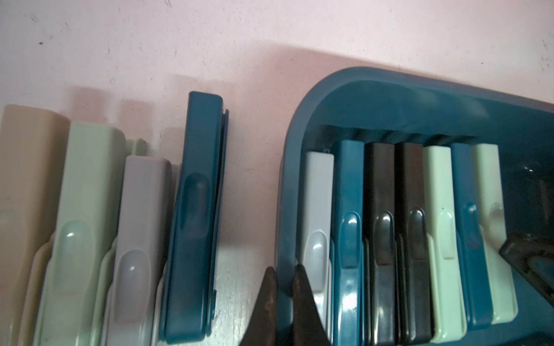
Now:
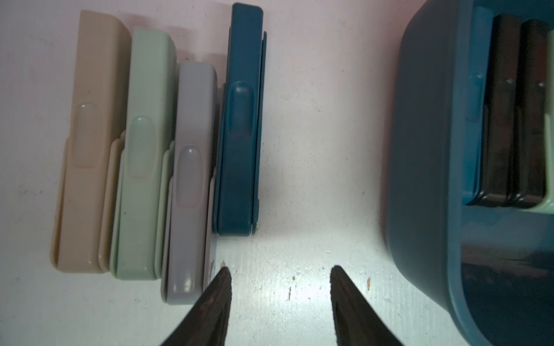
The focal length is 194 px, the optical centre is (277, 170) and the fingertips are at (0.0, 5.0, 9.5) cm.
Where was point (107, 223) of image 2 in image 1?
out of view
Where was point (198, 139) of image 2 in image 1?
[143, 242]
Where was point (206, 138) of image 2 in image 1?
[154, 238]
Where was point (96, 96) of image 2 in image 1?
[16, 202]
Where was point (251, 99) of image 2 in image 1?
[206, 190]
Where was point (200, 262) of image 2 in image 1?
out of view
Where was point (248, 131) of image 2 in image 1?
[202, 226]
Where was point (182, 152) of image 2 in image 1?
[124, 257]
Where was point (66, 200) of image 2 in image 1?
out of view
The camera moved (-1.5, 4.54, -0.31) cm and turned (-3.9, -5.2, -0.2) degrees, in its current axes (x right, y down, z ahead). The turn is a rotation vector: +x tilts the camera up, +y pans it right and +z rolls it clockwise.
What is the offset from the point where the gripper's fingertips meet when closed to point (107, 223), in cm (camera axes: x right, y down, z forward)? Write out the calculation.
In image 1: out of view, so can't triangulate
Depth ≈ 10.9 cm
Right of the camera ≈ -9.6 cm
Down from the camera ≈ 2.8 cm
From the fingertips = (right, down, depth) - fingertips = (-9.6, 2.8, 10.9) - (0.0, 5.0, 9.5) = (-9.6, -2.2, 1.4) cm
Between the fingers? no
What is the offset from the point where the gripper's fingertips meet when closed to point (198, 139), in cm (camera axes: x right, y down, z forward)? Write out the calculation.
In image 1: (143, 242)
Lens distortion: small
Corrected for the turn = (143, 242) rotated by (3.9, 5.2, 0.2) degrees = (170, 223)
Parallax in y = 223 - 139 = 84 px
Pixels from centre = 223 - 170 = 53 px
Depth = (focal length × move down - pixels from centre × move ahead) / parallax = (194 × 4.54 - 53 × (-0.31)) / 84 = (880.76 - (-16.43)) / 84 = 897.19 / 84 = 10.7 cm
Right of the camera = (x - centre x) × depth / focal length = (198 - 277) × 10.7 / 194 = -4.4 cm
Down from the camera = (y - centre y) × depth / focal length = (139 - 170) × 10.7 / 194 = -1.7 cm
From the fingertips = (right, down, depth) - fingertips = (-4.4, -1.7, 10.7) - (0.0, 5.0, 9.5) = (-4.4, -6.7, 1.2) cm
Between the fingers? no
